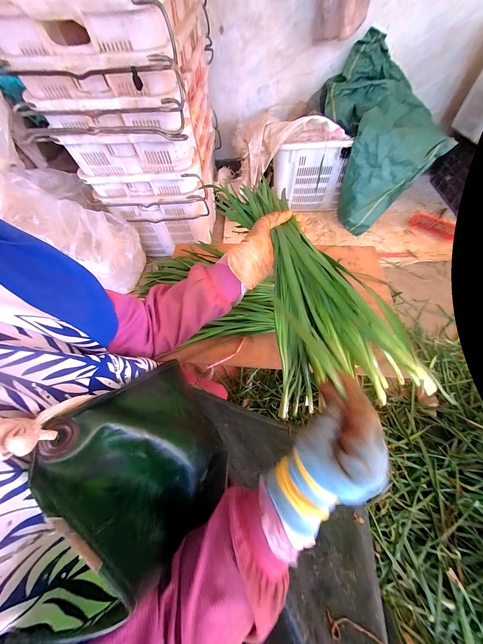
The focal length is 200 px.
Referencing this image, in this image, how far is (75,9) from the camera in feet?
1.393

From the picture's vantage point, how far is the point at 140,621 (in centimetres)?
15.7

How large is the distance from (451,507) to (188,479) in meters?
0.728

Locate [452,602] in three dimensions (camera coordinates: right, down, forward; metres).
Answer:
(0.463, 0.615, 0.448)

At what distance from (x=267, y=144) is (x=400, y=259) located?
81.2cm

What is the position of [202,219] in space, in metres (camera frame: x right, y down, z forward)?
(-0.170, -0.442, 0.881)

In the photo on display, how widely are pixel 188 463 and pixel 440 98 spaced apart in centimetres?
182.4

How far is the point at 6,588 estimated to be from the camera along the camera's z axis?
11.6 cm

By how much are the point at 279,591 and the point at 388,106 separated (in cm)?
149.9

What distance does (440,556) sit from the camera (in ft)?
1.558

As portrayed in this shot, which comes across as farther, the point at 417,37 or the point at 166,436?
the point at 417,37

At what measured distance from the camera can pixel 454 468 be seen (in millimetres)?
552

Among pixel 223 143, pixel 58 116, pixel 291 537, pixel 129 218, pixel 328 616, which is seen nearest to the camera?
pixel 291 537

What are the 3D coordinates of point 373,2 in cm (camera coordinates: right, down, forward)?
(53.6, -129.3, 82.7)

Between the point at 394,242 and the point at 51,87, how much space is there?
1.375m

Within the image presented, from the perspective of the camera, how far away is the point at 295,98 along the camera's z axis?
1099 mm

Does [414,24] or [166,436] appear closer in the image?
[166,436]

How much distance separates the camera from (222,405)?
1.284ft

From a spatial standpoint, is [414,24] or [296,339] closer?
[296,339]

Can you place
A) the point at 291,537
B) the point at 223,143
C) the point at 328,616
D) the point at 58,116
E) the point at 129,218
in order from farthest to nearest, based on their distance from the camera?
the point at 223,143
the point at 129,218
the point at 58,116
the point at 328,616
the point at 291,537

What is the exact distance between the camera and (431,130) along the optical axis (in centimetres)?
85.4

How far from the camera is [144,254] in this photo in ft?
3.481

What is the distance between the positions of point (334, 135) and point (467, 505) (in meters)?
1.321
